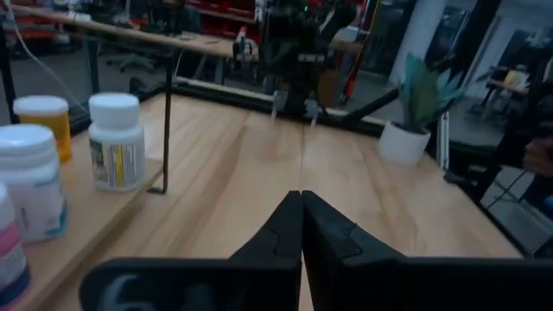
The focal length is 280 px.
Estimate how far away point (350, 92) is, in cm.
377.8
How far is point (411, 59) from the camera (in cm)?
58.7
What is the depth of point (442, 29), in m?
3.95
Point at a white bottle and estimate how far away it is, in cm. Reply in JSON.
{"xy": [116, 130], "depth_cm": 26.5}
